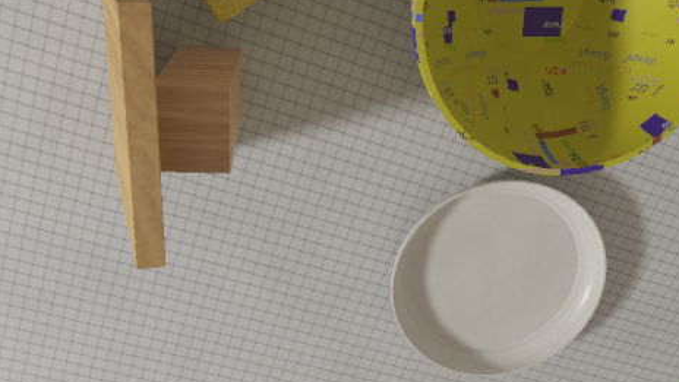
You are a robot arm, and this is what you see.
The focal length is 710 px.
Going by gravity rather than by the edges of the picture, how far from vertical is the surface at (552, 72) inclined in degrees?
49 deg.
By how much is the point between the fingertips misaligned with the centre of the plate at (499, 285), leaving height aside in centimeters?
20 cm.
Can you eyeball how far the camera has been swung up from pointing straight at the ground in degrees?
21 deg.
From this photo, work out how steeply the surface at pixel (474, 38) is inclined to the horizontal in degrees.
39 deg.
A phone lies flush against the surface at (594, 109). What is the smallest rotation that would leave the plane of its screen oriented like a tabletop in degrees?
60 deg.
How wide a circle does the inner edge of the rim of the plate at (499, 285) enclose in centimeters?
16 cm.
